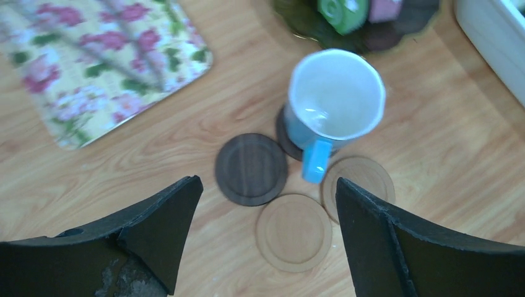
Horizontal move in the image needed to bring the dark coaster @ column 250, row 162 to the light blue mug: right.
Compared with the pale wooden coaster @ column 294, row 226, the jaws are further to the left in the image.
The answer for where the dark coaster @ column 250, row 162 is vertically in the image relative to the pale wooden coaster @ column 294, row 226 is up.
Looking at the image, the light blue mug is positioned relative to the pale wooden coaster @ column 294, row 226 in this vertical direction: up.
